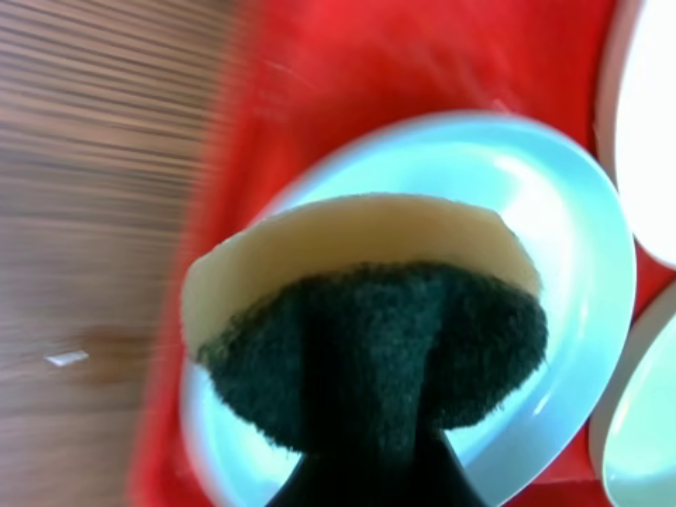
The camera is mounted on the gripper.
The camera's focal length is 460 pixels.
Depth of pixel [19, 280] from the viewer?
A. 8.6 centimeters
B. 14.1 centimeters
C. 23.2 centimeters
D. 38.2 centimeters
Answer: B.
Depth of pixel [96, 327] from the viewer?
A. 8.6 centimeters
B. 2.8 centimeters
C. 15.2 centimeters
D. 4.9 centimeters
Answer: C.
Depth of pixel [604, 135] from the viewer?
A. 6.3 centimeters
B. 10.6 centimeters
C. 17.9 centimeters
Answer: C.
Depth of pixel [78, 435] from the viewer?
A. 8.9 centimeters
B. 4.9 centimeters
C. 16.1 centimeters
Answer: C.
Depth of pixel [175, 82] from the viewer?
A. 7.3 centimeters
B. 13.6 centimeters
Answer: B.
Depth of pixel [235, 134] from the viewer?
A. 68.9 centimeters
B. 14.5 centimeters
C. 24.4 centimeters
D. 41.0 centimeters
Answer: B.
